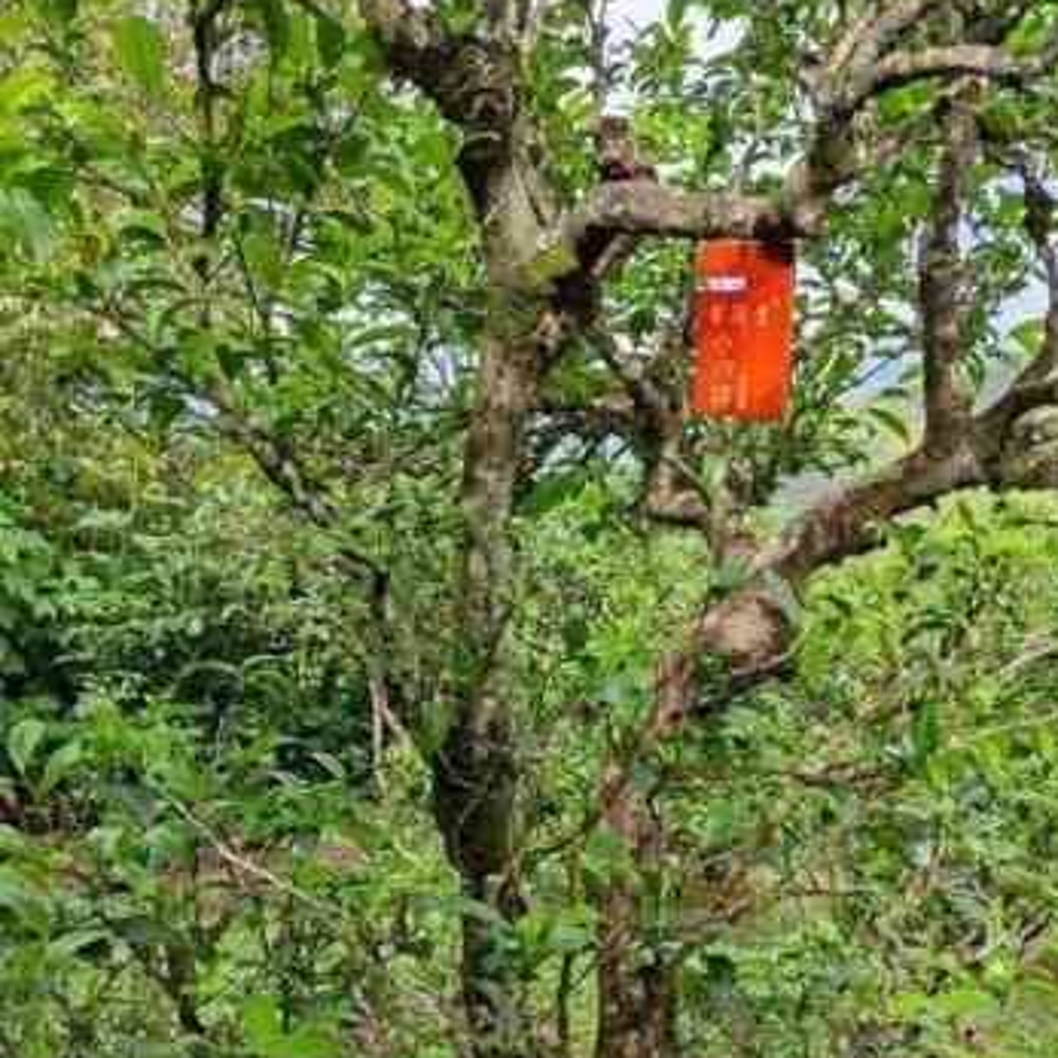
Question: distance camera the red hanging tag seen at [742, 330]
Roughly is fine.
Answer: 1.9 m

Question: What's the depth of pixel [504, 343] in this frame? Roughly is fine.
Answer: 1.9 m

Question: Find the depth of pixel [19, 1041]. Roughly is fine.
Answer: 1.7 m

